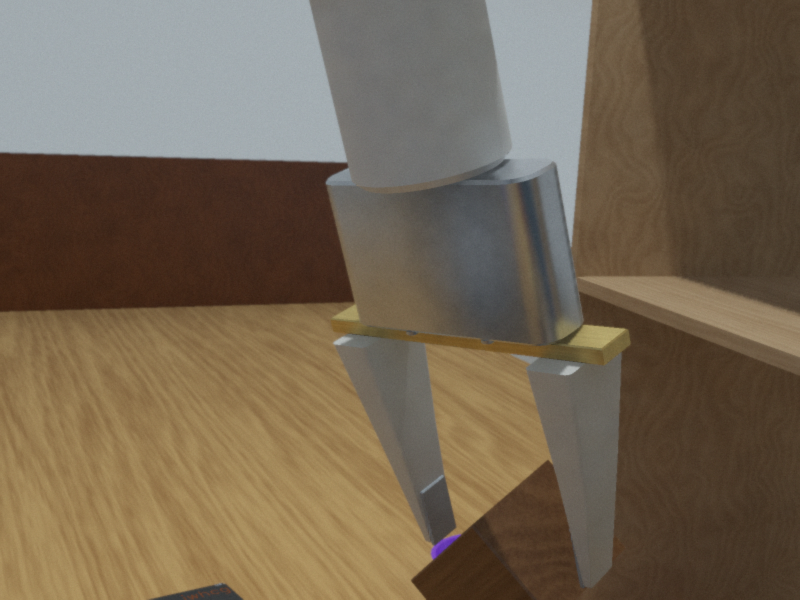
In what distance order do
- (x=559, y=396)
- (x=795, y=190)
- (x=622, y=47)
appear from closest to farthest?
(x=559, y=396) → (x=622, y=47) → (x=795, y=190)

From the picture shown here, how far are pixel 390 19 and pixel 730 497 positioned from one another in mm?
433

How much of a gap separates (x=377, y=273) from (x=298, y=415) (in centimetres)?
77.1

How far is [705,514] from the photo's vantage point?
65.4cm

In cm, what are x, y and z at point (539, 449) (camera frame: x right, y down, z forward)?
(13.6, 14.6, 107.9)

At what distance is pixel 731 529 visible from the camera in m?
0.662

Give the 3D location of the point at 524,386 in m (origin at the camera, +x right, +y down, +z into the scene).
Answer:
(0.148, 0.103, 1.315)

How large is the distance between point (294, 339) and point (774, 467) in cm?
90.8

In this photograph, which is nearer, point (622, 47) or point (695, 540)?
point (622, 47)

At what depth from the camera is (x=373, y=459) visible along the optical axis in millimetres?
1021

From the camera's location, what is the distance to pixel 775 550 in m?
0.676

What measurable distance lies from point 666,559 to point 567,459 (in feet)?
1.044

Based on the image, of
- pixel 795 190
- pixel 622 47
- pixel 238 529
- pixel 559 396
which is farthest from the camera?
pixel 238 529

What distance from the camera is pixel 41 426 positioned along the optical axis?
41.82 inches

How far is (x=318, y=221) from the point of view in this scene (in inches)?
68.12

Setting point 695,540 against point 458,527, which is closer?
point 695,540

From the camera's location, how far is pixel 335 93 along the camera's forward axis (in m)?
0.353

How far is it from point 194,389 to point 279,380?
10.5cm

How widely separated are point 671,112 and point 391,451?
27.5 centimetres

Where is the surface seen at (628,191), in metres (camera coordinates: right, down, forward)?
(0.123, -0.058, 0.596)

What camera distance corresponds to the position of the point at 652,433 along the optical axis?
63.0 centimetres

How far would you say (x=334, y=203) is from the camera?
393 millimetres
